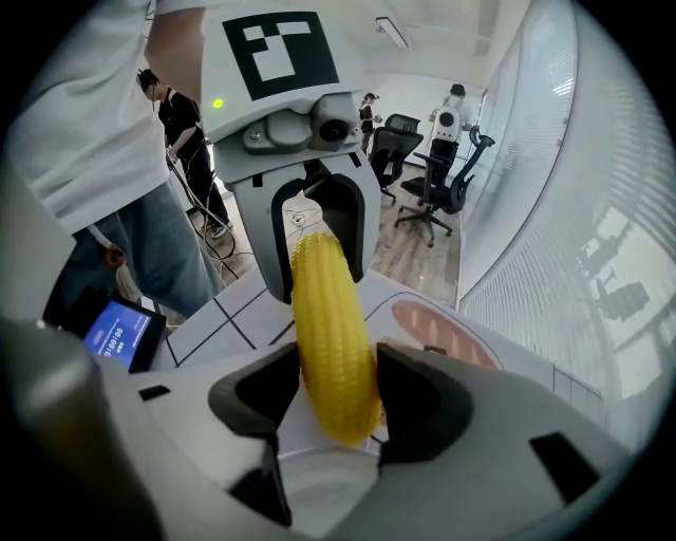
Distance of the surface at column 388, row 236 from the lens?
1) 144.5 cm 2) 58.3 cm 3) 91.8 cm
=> 1)
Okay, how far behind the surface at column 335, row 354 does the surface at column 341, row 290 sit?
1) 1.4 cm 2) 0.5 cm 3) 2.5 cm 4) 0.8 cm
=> 3)
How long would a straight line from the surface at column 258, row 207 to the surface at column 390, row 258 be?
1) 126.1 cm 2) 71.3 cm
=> 1)
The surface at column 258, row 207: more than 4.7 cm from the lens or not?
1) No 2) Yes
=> 2)
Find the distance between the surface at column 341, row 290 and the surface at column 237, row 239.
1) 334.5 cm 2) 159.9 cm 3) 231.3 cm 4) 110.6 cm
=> 2)
